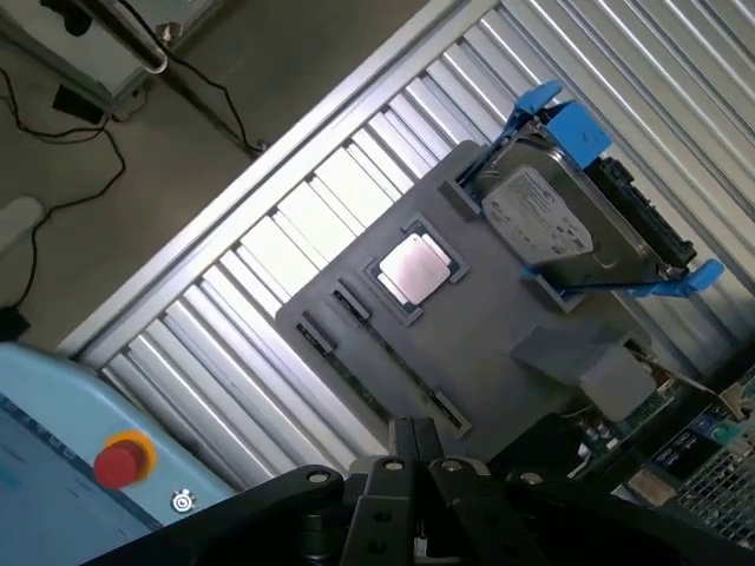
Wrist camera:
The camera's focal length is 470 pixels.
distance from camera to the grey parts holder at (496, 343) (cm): 35.6
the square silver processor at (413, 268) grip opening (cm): 5.0
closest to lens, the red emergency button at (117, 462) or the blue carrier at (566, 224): blue carrier
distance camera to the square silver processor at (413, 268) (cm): 34.2
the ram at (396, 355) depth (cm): 35.5
